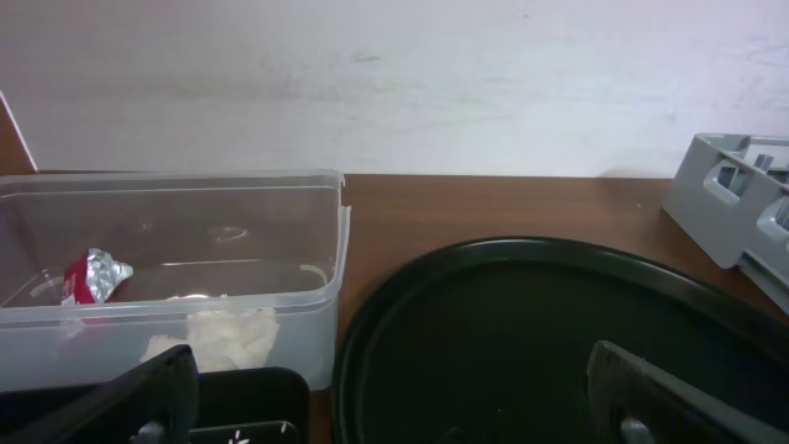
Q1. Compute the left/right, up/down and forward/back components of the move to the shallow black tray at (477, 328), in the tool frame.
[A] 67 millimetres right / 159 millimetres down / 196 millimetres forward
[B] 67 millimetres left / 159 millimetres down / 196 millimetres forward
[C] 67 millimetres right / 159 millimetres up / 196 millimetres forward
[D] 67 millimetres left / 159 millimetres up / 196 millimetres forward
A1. A

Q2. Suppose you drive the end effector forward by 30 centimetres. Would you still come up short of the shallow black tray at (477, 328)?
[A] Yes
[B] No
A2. B

